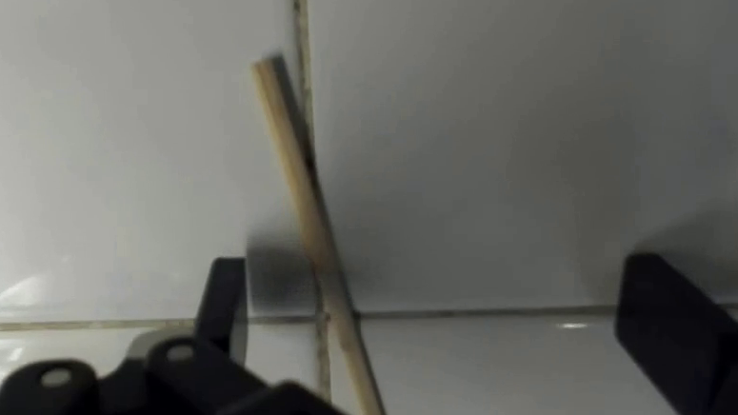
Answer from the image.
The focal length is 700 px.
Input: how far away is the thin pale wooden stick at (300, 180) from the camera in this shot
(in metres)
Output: approx. 0.151m
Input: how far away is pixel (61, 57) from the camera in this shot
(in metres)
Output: approx. 0.140m
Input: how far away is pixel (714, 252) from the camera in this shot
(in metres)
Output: approx. 0.163m
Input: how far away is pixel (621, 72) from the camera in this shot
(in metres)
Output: approx. 0.146m
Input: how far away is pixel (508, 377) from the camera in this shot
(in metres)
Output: approx. 0.175m
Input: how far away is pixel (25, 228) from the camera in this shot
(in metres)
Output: approx. 0.154m
